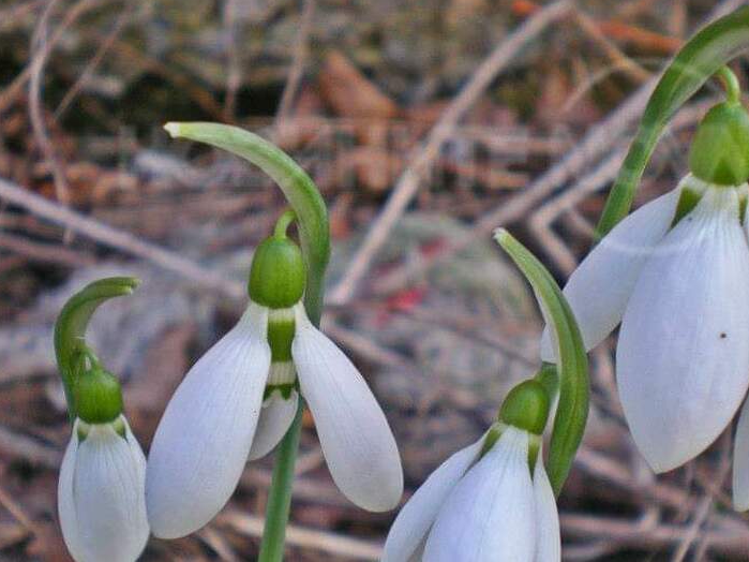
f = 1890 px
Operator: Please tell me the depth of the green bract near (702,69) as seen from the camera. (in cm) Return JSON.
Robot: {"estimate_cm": 15.5}
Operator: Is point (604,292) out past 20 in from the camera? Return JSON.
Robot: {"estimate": false}
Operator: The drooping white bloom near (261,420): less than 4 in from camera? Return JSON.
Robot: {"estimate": false}
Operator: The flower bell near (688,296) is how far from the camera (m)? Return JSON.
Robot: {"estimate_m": 0.153}
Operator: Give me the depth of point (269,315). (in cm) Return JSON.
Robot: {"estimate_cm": 16.5}
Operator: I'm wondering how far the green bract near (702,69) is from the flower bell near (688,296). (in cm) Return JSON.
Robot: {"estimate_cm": 1.9}
